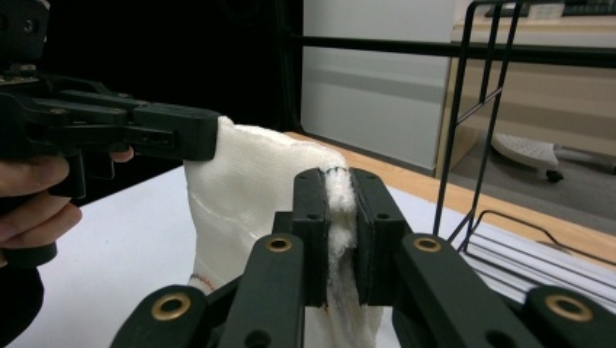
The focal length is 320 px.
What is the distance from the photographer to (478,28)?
46.56 inches

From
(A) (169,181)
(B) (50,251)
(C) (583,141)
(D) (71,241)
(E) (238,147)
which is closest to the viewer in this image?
(E) (238,147)

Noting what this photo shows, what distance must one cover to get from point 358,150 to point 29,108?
1669 millimetres

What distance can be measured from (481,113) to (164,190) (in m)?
1.309

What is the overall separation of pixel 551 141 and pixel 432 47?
630 millimetres

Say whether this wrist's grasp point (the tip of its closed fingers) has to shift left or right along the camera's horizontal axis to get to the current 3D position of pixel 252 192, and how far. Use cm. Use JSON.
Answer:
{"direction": "left", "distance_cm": 3.7}

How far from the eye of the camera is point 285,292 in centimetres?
5.3

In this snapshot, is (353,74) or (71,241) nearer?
(71,241)

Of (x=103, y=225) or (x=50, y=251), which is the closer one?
(x=50, y=251)

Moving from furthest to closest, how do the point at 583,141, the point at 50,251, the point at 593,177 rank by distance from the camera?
the point at 593,177 > the point at 583,141 > the point at 50,251

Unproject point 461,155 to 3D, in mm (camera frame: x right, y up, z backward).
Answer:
(869, 101, -1777)

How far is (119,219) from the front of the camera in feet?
1.532

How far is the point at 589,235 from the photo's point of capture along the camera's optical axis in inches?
15.54

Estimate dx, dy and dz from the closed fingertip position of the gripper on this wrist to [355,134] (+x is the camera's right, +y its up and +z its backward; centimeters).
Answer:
(26.2, 23.1, -167.9)

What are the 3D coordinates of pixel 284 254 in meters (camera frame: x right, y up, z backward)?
(-0.005, -0.017, -0.065)

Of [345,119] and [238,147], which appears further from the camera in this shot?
[345,119]

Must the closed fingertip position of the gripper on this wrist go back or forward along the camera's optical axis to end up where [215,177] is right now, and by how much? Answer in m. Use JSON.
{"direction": "forward", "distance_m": 0.057}

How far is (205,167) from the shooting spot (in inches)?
6.77

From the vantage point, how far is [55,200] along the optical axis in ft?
0.584

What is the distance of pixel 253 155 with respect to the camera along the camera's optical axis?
157 millimetres

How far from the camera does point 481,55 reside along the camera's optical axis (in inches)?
37.47

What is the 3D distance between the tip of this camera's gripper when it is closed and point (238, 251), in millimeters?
84

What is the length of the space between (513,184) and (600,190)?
35.5cm

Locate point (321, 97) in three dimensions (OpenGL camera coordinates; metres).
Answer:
(0.084, 0.443, -1.843)

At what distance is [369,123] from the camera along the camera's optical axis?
5.565 feet

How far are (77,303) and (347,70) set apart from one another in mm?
1557

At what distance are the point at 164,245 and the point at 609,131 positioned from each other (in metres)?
1.421
